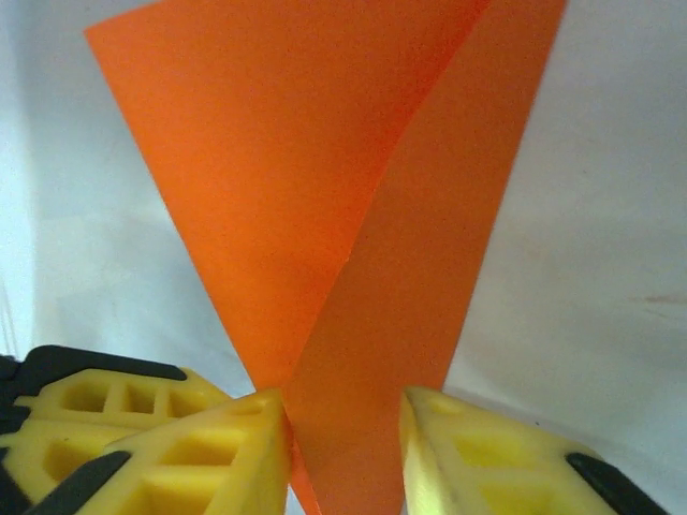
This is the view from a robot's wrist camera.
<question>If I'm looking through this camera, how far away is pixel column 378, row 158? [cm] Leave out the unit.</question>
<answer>10.3</answer>
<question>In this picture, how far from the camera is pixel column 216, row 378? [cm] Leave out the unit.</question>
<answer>17.4</answer>
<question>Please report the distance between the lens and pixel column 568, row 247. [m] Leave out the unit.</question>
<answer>0.083</answer>
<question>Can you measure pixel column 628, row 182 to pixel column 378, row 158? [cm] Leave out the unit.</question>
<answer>5.2</answer>
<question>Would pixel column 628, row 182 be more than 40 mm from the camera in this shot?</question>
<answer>Yes</answer>
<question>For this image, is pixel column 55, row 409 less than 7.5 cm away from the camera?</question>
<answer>No</answer>
